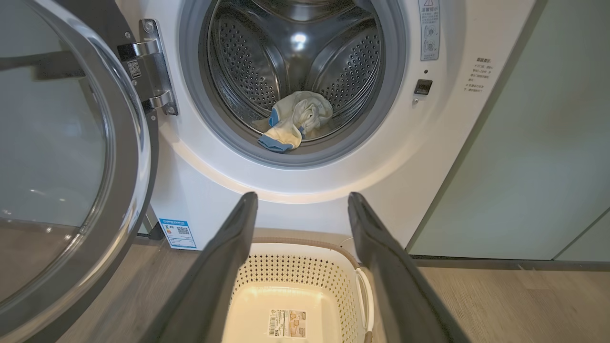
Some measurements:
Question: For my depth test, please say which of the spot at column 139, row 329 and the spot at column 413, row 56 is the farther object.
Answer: the spot at column 139, row 329

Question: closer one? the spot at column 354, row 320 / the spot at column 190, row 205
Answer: the spot at column 354, row 320

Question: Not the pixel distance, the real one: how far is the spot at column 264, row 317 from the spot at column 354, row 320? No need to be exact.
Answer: 21 cm

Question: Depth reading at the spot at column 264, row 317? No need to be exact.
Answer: 52 cm

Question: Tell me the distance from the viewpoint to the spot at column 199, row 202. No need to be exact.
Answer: 50 cm

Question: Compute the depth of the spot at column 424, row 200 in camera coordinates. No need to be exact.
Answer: 47 cm

